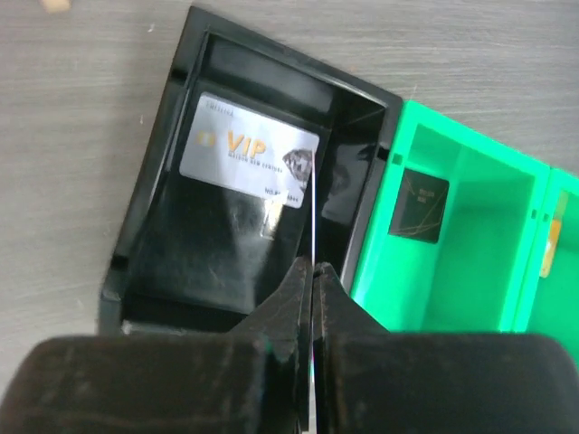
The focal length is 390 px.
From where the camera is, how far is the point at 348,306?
3.74 inches

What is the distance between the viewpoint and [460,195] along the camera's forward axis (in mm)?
312

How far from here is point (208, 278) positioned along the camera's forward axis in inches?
10.39

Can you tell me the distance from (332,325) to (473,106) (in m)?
0.31

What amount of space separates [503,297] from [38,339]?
11.47 inches

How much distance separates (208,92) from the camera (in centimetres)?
25.9

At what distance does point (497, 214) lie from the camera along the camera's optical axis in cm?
27.1

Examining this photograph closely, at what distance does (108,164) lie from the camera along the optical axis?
248 mm

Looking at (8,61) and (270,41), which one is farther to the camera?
(8,61)

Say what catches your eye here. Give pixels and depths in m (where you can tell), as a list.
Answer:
- black bin [204, 262]: 0.263 m
- silver card [250, 163]: 0.269 m
- tan-yellow card [555, 246]
- dark card [419, 206]: 0.310 m

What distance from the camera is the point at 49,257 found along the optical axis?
0.24 meters

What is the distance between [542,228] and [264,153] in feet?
0.64

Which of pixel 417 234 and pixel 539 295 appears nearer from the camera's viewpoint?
pixel 417 234

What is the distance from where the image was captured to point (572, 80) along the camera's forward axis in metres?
0.36

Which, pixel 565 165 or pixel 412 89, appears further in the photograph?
pixel 565 165

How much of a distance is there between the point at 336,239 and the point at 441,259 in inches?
5.41

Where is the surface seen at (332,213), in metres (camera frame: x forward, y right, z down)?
(0.242, 0.027, -0.002)

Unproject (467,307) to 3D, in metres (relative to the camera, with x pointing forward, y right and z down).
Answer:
(0.275, 0.130, 0.067)
